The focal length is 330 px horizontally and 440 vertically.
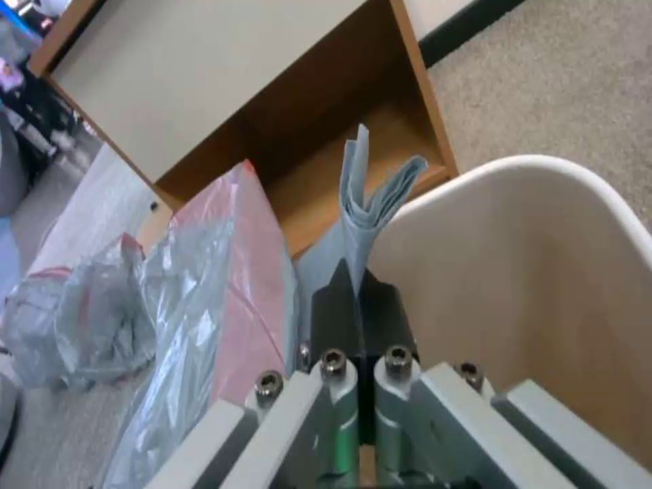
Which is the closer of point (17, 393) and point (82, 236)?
point (17, 393)

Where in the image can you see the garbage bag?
(225, 273)

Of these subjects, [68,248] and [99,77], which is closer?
[99,77]

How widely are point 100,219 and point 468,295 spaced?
6.444 ft

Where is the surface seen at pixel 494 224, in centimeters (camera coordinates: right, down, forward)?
(11.9, -1.0, 23.2)

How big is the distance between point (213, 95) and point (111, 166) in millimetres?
2144

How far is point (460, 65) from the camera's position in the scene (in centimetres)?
70.6

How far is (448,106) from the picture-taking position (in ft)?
2.185

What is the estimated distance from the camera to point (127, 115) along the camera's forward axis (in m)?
0.425

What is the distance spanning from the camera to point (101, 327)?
0.826m

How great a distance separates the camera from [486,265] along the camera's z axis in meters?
0.252

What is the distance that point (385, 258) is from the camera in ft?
0.847

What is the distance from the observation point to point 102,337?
824mm

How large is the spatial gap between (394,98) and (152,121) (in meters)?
0.427

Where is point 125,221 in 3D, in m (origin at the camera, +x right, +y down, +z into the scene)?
(-0.890, -0.077, 1.466)

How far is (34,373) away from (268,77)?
0.998 meters

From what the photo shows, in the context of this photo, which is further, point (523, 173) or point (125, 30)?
point (125, 30)

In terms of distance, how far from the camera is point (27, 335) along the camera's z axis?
89.0 centimetres
